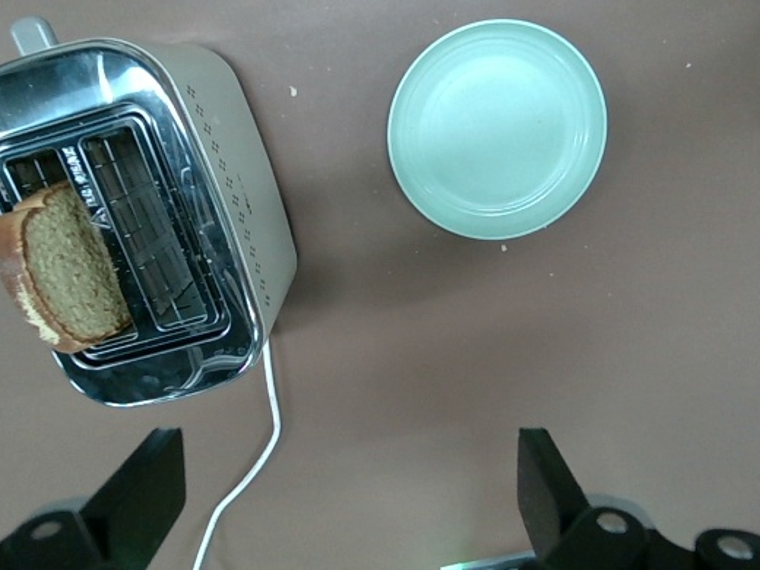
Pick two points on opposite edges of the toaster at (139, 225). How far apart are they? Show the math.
Real span ≈ 24.3 cm
Opposite edges: (67, 43), (205, 390)
Apparent span = √((205 - 67)² + (390 - 43)²) = 373 px
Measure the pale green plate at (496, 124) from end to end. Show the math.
Real span ≈ 19.8 cm
Opposite edges: (496, 21), (496, 238)
Apparent span = 238 - 21 = 217 px
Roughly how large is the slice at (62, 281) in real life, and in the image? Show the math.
Real span ≈ 10.2 cm
Opposite edges: (22, 200), (93, 344)
Apparent span = √((93 - 22)² + (344 - 200)²) = 161 px
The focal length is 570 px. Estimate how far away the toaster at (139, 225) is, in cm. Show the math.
Depth = focal length · real span / apparent span = 570 · 24.3 / 373 = 37.1 cm
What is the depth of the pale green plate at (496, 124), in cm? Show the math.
Depth = focal length · real span / apparent span = 570 · 19.8 / 217 = 52.0 cm
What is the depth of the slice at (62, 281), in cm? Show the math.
Depth = focal length · real span / apparent span = 570 · 10.2 / 161 = 36.1 cm
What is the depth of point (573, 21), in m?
0.508
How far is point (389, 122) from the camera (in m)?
0.507
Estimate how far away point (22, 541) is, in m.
0.100
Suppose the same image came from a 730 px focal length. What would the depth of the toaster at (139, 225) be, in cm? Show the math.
Depth = focal length · real span / apparent span = 730 · 24.3 / 373 = 47.6 cm
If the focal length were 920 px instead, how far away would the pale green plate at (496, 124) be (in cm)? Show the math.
Depth = focal length · real span / apparent span = 920 · 19.8 / 217 = 83.9 cm
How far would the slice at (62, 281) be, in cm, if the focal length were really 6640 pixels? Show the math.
Depth = focal length · real span / apparent span = 6640 · 10.2 / 161 = 420.7 cm
